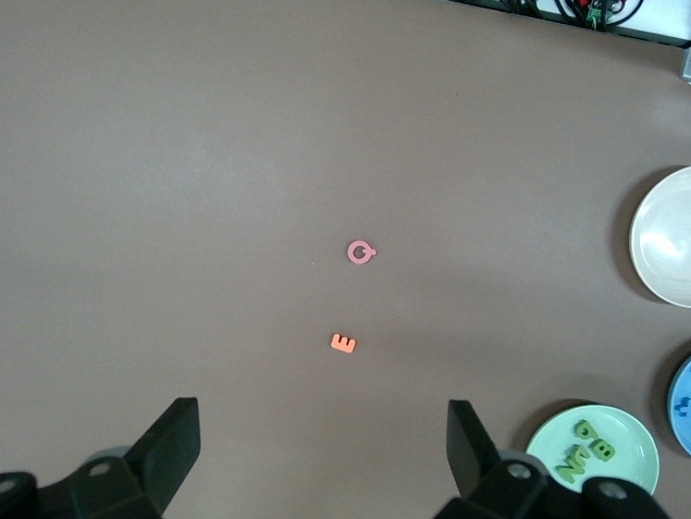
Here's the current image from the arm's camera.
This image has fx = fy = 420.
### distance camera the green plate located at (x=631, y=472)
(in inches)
24.2 inches

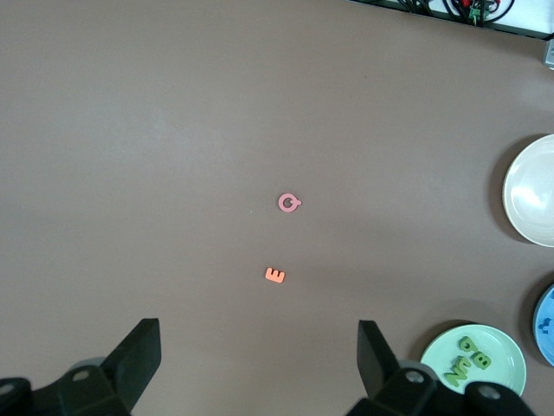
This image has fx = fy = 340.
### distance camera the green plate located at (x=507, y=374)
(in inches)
24.4 inches

